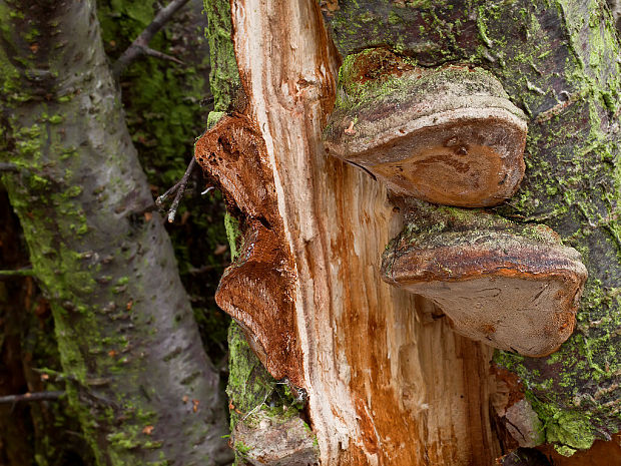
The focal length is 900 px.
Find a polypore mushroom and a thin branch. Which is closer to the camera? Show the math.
Polypore mushroom: at (490, 278), depth ≈ 36.6 cm
Thin branch: at (177, 190), depth ≈ 48.1 cm
Depths: 36.6 < 48.1
Answer: polypore mushroom
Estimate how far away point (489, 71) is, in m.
0.376
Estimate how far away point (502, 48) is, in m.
0.375
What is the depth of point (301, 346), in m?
0.429
